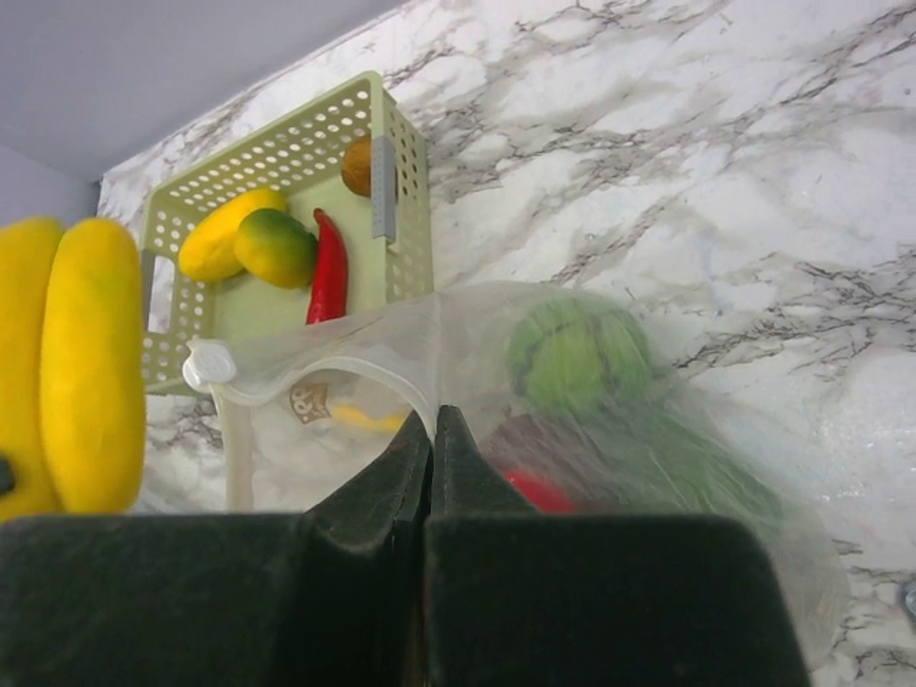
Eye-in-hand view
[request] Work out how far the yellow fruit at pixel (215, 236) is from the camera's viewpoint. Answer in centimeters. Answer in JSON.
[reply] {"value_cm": 52.0}
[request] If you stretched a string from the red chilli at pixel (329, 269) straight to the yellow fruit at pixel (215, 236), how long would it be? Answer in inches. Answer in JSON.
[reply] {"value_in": 5.2}
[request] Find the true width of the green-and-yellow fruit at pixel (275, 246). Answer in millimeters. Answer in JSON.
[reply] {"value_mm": 69}
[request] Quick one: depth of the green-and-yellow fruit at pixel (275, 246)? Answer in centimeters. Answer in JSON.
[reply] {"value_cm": 46.7}
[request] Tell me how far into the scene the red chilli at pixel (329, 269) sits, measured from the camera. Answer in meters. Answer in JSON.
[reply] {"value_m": 0.475}
